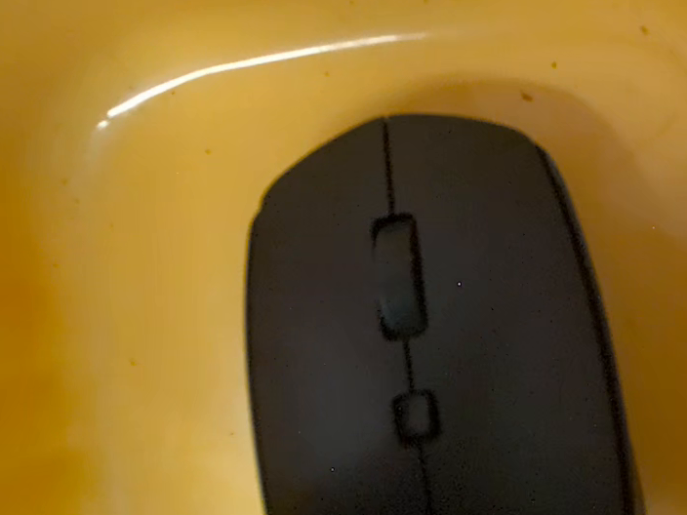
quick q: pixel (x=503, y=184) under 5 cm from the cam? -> No
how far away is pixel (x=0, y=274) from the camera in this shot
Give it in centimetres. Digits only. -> 14.1
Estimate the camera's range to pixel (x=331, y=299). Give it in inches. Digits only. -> 3.9
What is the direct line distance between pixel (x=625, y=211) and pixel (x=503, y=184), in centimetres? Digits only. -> 3.3
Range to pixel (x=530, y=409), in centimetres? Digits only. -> 8.8
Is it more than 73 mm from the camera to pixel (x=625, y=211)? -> Yes
